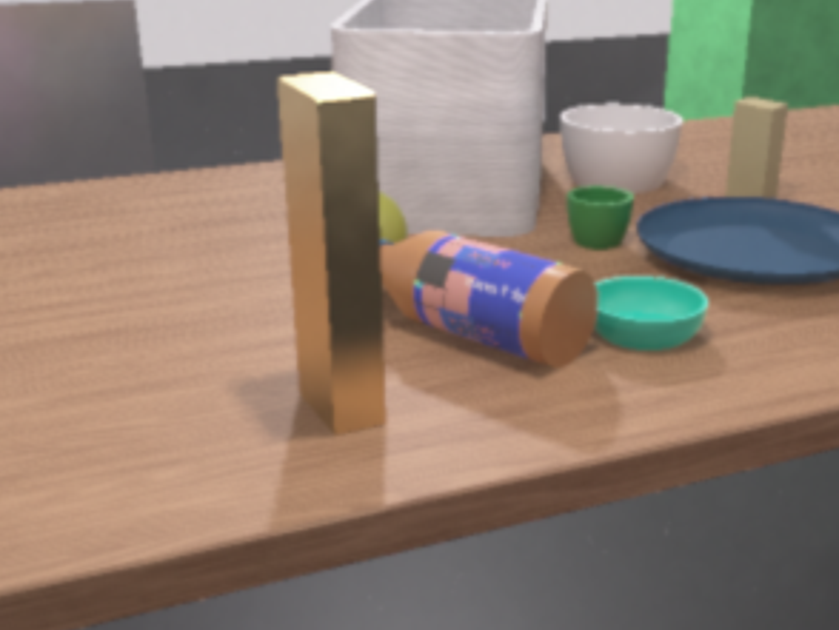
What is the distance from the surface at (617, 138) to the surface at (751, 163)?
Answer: 119 mm
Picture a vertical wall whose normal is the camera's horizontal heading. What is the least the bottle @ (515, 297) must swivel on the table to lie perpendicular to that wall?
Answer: 47°
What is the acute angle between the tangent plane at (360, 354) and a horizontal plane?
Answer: 90°
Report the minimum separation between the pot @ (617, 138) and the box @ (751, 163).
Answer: 59 mm
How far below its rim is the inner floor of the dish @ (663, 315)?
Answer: 22 mm
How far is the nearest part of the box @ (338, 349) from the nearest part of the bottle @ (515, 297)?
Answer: 77 mm
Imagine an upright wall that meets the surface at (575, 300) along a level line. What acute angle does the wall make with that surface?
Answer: 0°
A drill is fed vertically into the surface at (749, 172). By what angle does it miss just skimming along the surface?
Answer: 1°
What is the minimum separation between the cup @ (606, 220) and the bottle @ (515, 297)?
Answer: 151 mm
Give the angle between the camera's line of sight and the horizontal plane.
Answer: 22°
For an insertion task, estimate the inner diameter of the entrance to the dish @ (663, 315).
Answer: 75 mm
